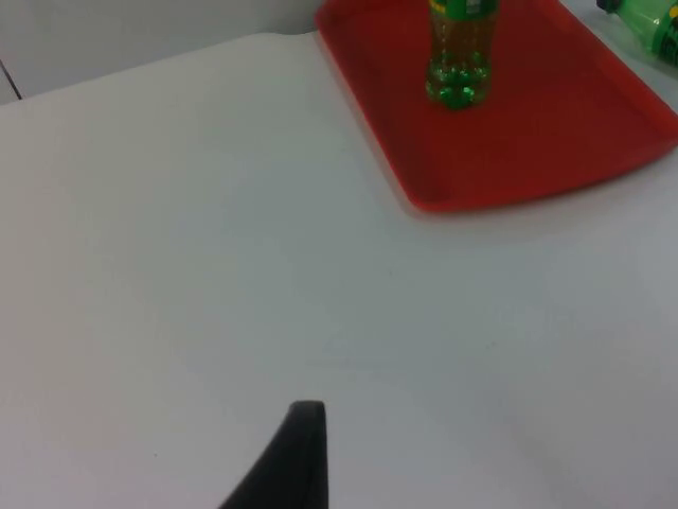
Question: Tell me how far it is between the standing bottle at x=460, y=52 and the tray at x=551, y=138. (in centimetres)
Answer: Around 11.2 cm, point to point.

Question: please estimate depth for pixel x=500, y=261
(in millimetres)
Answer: Pixel x=500, y=261 sits about 508 mm away.

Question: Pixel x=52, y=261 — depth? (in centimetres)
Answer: 53.8 cm, roughly.

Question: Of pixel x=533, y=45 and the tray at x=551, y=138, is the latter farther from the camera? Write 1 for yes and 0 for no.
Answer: 0

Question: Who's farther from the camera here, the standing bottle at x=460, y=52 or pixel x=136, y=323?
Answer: Farther: the standing bottle at x=460, y=52

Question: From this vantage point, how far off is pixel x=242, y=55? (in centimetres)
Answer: About 71.3 cm from the camera.

